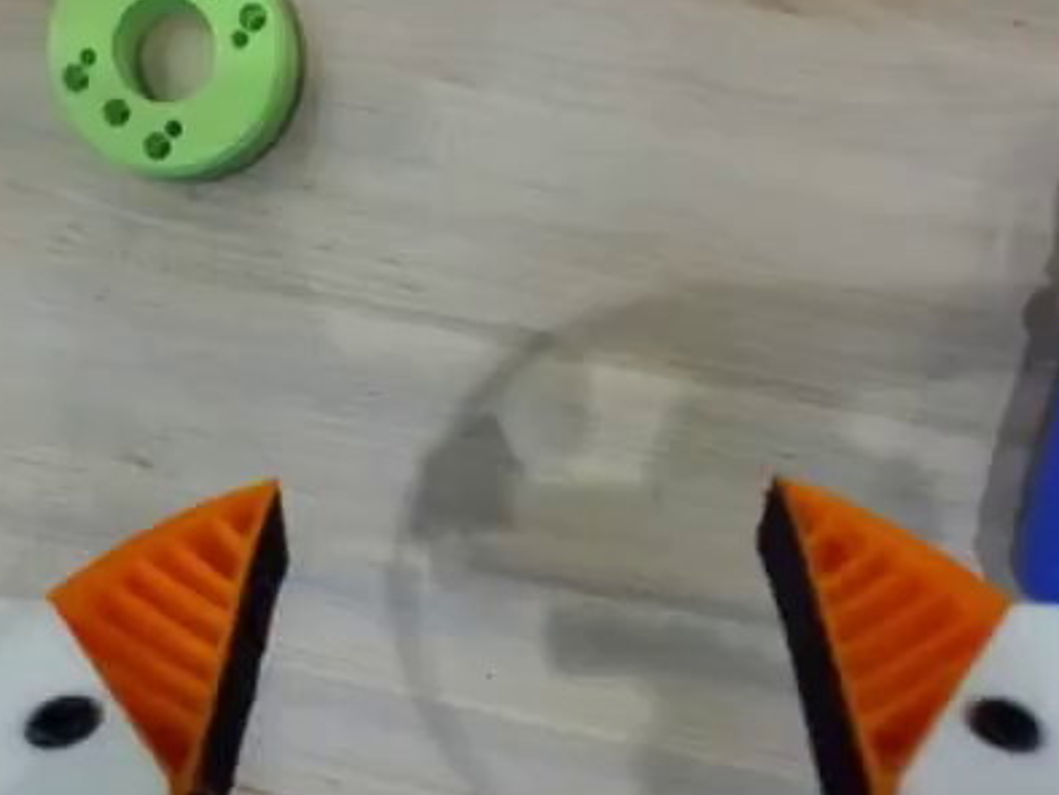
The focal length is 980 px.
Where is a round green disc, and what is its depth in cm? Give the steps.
Position in the image: (202, 135)
Opposite edges: (55, 84), (299, 84)
Size in the image = 299 - 55 = 244 px
Real size ≈ 8.9 cm
Depth = focal length * real size / size in the image = 980 * 8.9 / 244 = 35.7 cm
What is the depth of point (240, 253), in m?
0.379
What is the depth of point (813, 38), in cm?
35.9
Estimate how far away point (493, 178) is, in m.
0.370
